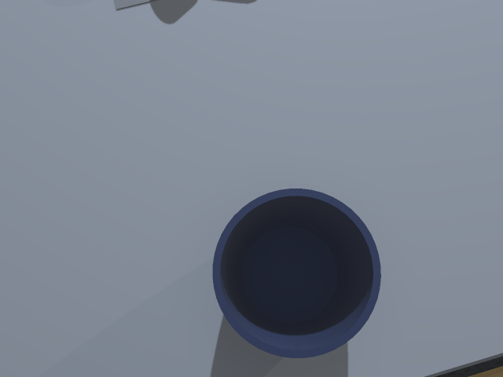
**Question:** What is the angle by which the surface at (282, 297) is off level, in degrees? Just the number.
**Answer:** 0

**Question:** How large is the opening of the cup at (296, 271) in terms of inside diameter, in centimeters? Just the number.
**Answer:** 6.4

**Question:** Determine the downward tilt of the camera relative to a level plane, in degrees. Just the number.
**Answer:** 80

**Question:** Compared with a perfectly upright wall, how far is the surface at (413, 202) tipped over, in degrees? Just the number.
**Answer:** 90

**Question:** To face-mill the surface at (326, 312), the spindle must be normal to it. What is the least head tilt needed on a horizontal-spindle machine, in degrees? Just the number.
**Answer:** 13

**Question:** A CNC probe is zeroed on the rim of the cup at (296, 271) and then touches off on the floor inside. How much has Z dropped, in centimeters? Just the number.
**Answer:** 6.7

